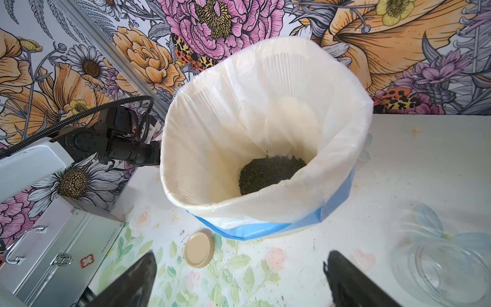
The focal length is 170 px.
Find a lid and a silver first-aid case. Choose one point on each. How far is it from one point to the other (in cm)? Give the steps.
Lid: pixel (200, 245), depth ≈ 45.4 cm
Silver first-aid case: pixel (58, 253), depth ≈ 45.6 cm
Offset in the image plane ≈ 37.8 cm
Depth offset = 45.6 - 45.4 = 0.2 cm
Total distance = √(offset in the image plane² + depth offset²) = √(37.8² + 0.2²) = 37.8 cm
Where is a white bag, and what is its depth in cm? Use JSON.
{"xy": [280, 100], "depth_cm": 34.5}
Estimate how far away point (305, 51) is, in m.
0.254
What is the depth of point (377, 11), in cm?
32.5
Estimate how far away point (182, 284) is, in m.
0.436
